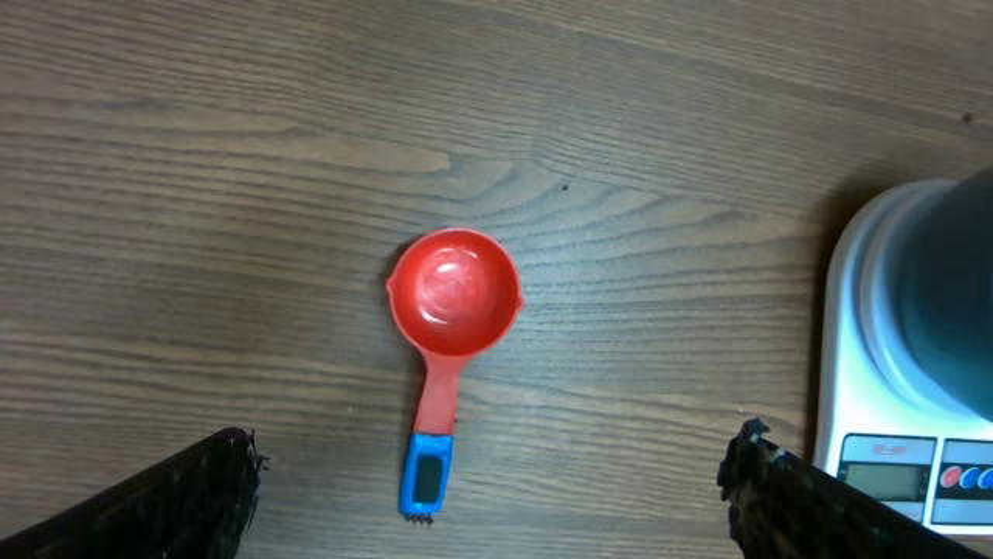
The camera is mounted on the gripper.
How far from the tips of my gripper is the blue handle in centimetres? Just the number. -> 17.3
Euclidean distance, fingertips → the white scale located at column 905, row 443 in centimetres? Just the number. -> 32.9
